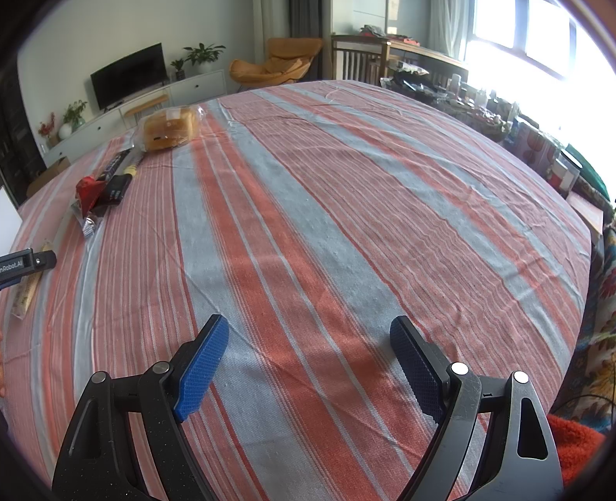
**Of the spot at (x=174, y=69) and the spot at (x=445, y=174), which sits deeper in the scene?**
The spot at (x=174, y=69), I'd say.

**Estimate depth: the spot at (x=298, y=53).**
Approximately 65.9 inches.

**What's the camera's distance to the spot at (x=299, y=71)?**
Depth: 58.2 inches.

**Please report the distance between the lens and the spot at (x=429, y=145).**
10.0 inches, roughly.

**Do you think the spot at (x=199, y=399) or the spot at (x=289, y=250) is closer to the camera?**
The spot at (x=199, y=399) is closer.

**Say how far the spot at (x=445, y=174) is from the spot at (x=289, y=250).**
Just about 7.2 inches.

